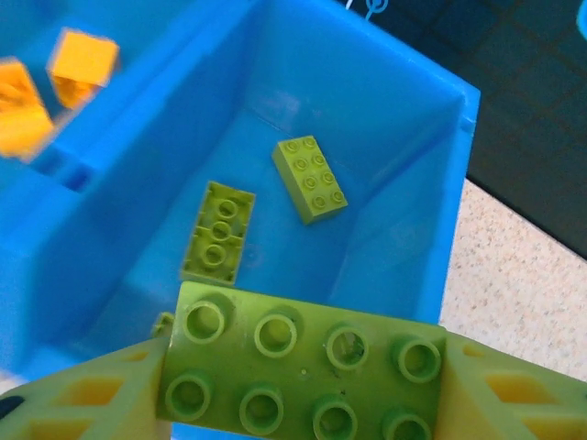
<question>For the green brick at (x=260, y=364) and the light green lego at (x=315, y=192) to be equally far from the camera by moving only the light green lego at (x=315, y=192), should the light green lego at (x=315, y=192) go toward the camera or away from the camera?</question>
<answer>toward the camera</answer>
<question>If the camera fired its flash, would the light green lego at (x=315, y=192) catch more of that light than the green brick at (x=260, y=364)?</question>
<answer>no</answer>
